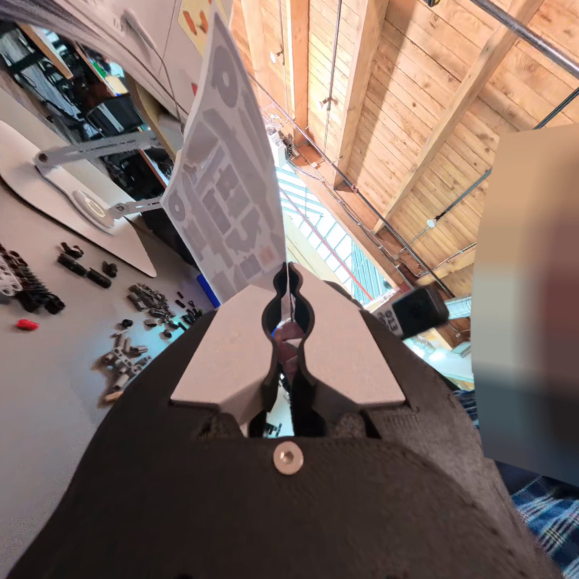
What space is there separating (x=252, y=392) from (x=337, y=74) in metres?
4.518

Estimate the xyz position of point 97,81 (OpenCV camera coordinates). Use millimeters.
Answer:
(-2390, -2585, 3025)

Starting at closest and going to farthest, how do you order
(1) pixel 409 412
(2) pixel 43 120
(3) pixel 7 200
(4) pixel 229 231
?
(1) pixel 409 412
(4) pixel 229 231
(3) pixel 7 200
(2) pixel 43 120

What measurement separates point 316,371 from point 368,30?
3611 mm

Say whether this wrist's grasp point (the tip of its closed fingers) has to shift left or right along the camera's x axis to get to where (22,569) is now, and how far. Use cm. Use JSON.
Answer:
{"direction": "left", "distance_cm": 4.4}

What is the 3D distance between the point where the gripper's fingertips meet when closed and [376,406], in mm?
102

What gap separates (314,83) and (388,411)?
5105mm

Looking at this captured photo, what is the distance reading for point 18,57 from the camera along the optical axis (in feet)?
9.536

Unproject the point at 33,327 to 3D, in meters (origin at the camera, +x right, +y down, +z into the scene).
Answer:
(-0.173, 0.026, 0.164)

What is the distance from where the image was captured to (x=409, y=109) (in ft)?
9.189

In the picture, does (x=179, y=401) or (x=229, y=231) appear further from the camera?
(x=229, y=231)

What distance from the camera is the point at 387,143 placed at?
11.013 feet

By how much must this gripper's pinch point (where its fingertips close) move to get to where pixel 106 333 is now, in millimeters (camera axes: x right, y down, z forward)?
(-173, 57, 78)

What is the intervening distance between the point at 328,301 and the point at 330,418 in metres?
0.044

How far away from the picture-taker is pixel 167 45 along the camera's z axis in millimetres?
238

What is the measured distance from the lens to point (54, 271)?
0.222m

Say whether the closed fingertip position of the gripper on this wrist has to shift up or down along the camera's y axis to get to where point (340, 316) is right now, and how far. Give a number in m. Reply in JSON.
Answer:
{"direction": "down", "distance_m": 0.026}

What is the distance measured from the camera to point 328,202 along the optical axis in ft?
16.238

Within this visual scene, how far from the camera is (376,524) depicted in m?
0.041

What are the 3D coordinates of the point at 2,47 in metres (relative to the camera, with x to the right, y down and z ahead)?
(-3.219, -2.715, 2.728)

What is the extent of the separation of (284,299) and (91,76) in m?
4.722

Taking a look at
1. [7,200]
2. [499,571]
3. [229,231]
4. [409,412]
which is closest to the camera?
[499,571]

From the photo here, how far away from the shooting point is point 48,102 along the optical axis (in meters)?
3.041

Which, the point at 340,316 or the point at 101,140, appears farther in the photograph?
the point at 101,140

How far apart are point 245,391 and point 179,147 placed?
0.330m

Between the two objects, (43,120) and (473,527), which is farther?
(43,120)

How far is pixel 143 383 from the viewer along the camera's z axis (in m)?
0.068
